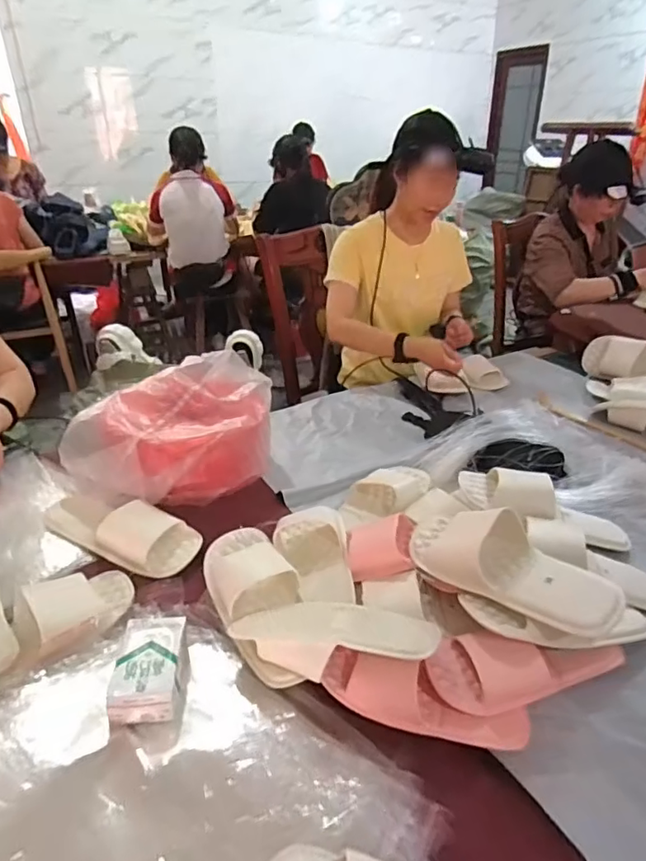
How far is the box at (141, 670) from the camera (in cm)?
58.2
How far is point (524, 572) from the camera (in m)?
0.620
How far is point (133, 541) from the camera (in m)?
0.767
